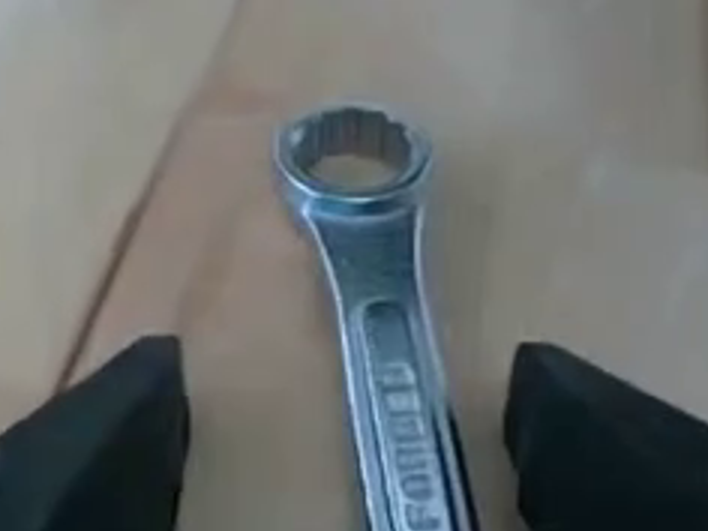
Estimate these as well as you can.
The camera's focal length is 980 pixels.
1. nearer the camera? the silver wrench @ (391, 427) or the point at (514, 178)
the silver wrench @ (391, 427)
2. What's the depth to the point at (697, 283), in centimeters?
11.5 cm
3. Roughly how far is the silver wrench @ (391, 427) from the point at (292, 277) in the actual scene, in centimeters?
2.3 cm
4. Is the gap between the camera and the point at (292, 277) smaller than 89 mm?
no
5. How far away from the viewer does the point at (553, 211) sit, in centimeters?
11.9 cm
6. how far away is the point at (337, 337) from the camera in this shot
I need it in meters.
0.107 m
